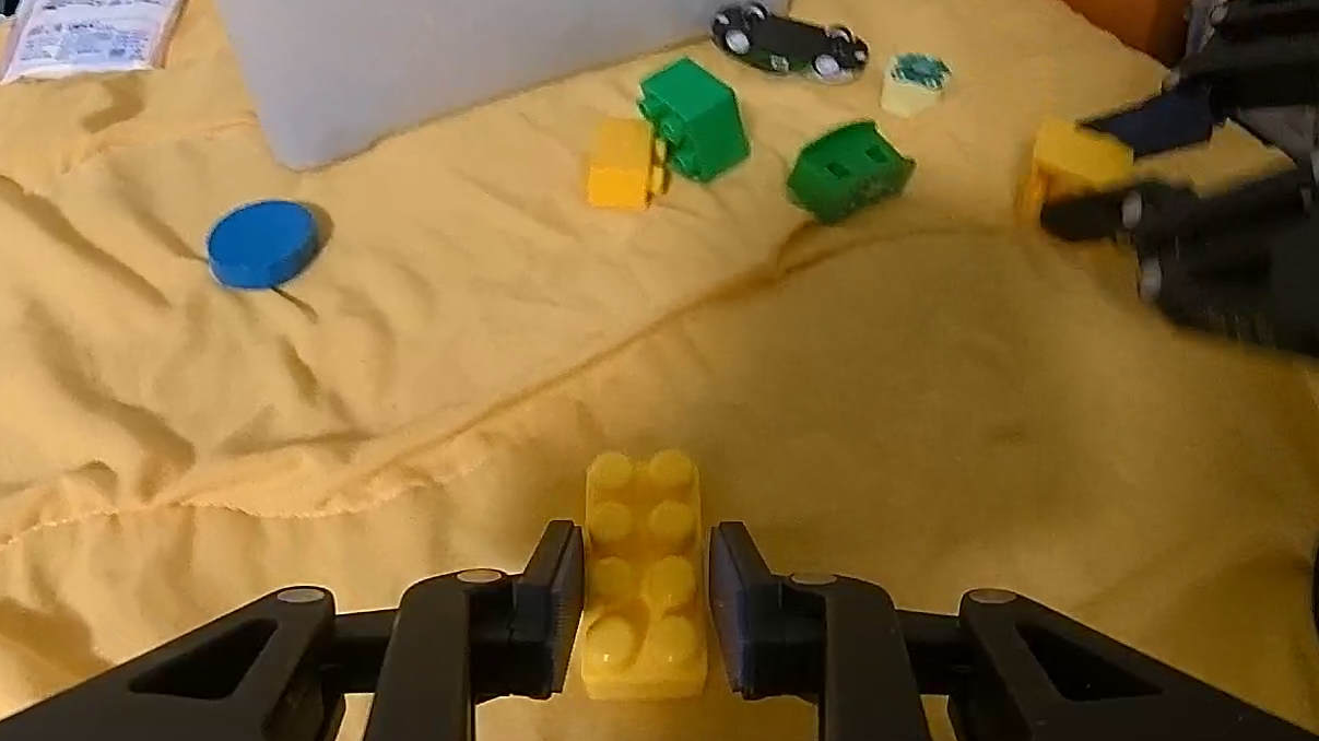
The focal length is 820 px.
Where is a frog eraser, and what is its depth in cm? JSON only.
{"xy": [915, 84], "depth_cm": 28.4}
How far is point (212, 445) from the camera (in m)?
0.20
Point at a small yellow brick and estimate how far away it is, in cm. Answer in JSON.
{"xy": [622, 164], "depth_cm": 25.2}
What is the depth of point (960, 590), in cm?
16.3
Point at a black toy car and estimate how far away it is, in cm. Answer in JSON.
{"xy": [787, 40], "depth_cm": 30.9}
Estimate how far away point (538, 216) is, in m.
0.26
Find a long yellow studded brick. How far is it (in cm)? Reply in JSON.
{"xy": [646, 510], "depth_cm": 14.6}
